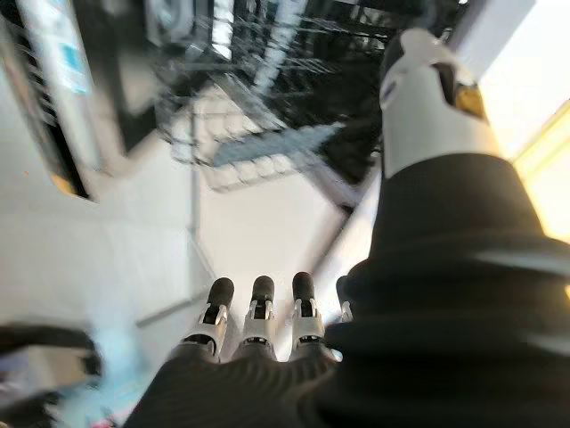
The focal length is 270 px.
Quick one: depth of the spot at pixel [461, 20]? 27.1 cm
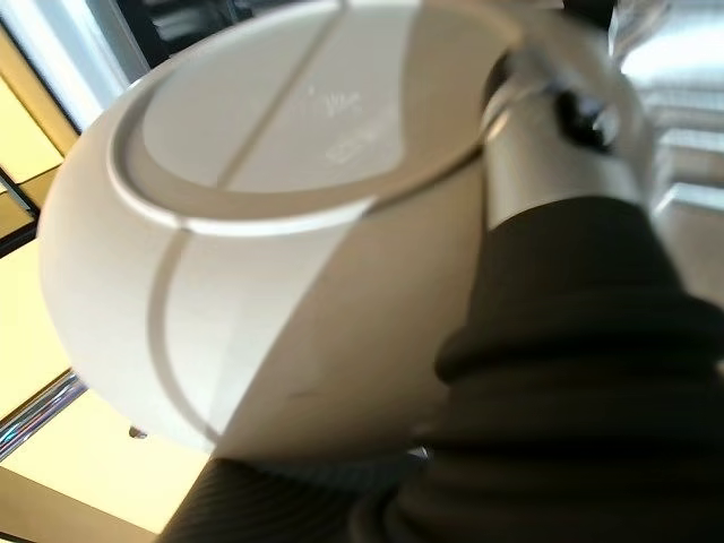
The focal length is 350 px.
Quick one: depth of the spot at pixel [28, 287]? 29.8 cm
